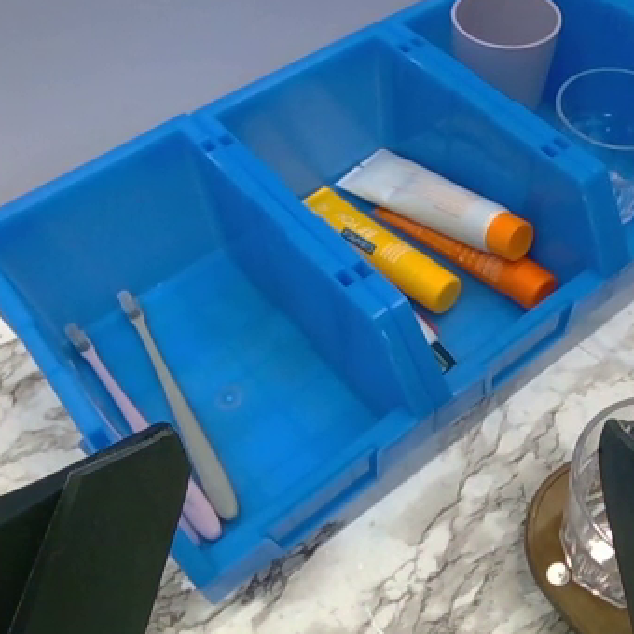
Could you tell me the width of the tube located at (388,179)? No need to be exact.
Approx. 4 cm.
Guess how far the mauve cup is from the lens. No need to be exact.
Approx. 55 cm.
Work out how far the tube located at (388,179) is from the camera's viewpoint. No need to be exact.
Approx. 54 cm.
